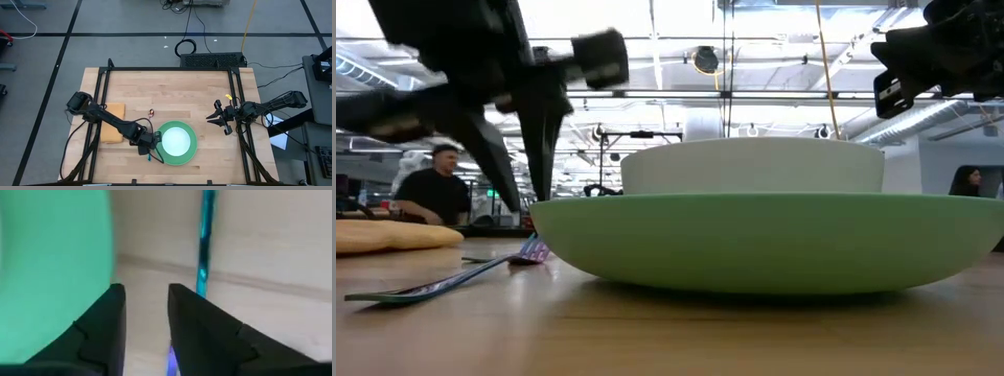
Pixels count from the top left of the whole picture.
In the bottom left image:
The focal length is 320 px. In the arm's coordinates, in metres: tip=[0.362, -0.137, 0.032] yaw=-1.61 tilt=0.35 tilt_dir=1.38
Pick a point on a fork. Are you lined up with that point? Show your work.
Fork: at (206, 203)
Going straight down, the gripper lands at: (172, 261)
Gap right in the picture ~ 0.013 m
Gap up in the picture ~ 0.028 m
Picture right, in the arm's axes = (cos(yaw), sin(yaw)) = (cos(-1.61), sin(-1.61)) = (-0.039, -0.999)
Picture up, in the arm's axes = (-sin(yaw), cos(yaw)) = (0.999, -0.039)
Move = gap right * picture right + gap up * picture up = 0.013 * (-0.039, -0.999) + 0.028 * (0.999, -0.039) = (0.027, -0.014) m
New position = tip + move = (0.362, -0.137) + (0.027, -0.014) = (0.389, -0.151) m
Distance to move = sqrt(0.027**2 + (-0.014)**2) = 0.030 m
Lined up (within 0.02 m)? 0.030 >= 0.02, so no
